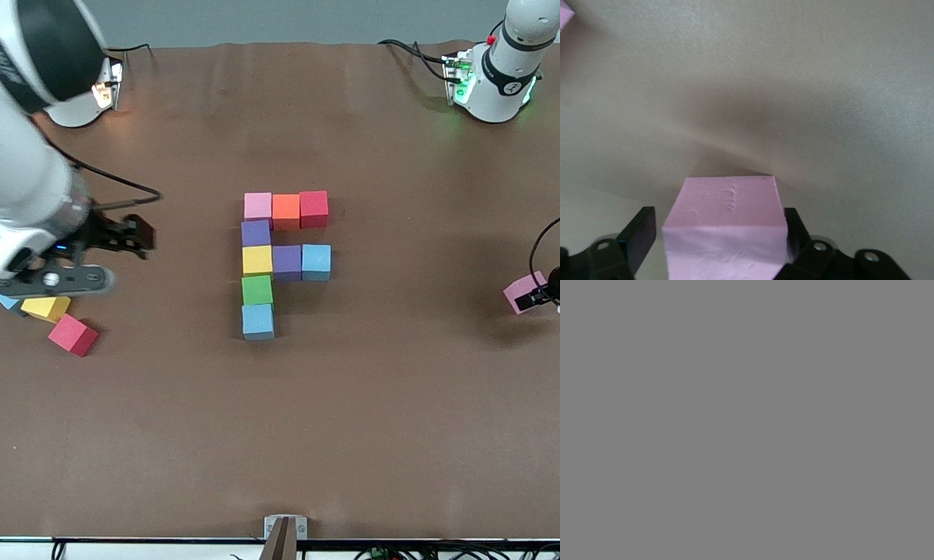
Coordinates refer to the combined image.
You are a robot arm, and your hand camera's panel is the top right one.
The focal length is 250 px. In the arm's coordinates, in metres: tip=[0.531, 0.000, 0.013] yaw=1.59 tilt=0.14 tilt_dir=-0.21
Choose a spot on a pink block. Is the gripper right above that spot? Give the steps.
Pink block: pixel (726, 223)
Where the gripper would land: (718, 223)
Gap right in the picture ≈ 0.008 m
Gap up in the picture ≈ 0.023 m
Picture right, in the arm's axes = (cos(yaw), sin(yaw)) = (cos(1.59), sin(1.59)) = (-0.019, 1.000)
Picture up, in the arm's axes = (-sin(yaw), cos(yaw)) = (-1.000, -0.019)
Move = gap right × picture right + gap up × picture up = 0.008 × (-0.019, 1.000) + 0.023 × (-1.000, -0.019) = (-0.023, 0.008) m
Goal = tip + move = (0.531, 0.000) + (-0.023, 0.008) = (0.508, 0.008) m
Length of the move = √((-0.023)² + 0.008²) = 0.024 m
Lined up (within 0.02 m)? 0.024 ≥ 0.02, so no
